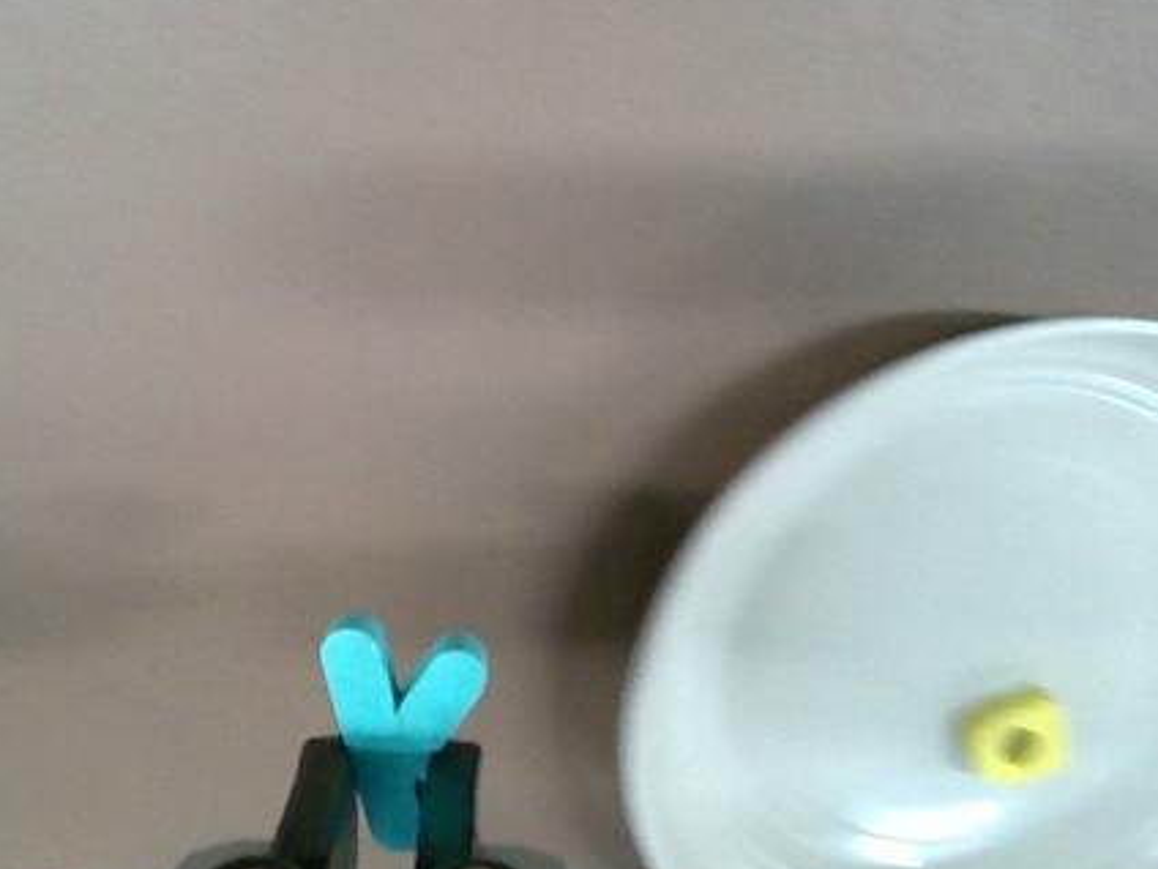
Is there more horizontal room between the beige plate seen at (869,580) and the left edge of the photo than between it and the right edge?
yes
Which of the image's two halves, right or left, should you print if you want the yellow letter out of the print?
left
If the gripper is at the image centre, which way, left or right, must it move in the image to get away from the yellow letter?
left
